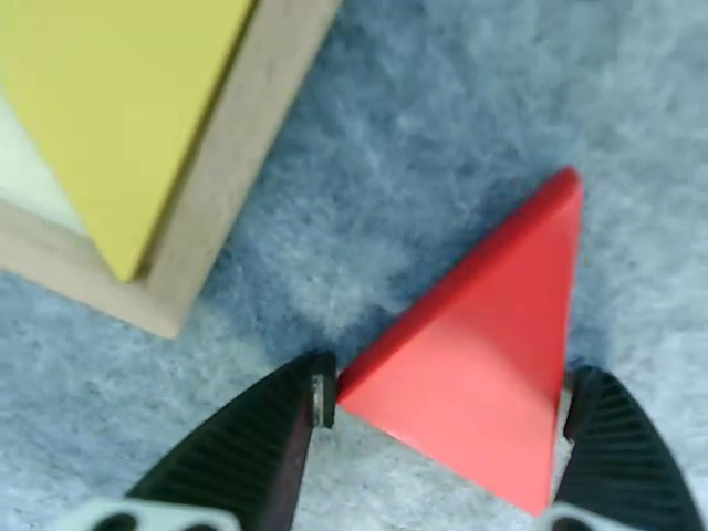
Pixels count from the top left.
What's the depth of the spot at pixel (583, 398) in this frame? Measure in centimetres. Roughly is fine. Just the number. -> 10
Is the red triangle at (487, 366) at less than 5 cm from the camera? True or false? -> false
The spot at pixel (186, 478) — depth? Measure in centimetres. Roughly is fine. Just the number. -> 8
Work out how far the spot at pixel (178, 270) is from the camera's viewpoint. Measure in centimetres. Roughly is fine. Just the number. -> 10
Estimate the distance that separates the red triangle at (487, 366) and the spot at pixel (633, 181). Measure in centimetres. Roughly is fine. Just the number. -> 5
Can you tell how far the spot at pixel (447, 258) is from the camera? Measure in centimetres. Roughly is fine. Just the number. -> 10
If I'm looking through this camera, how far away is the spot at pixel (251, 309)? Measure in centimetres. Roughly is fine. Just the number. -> 11
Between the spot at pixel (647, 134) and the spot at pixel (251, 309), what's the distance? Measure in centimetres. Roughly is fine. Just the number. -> 8
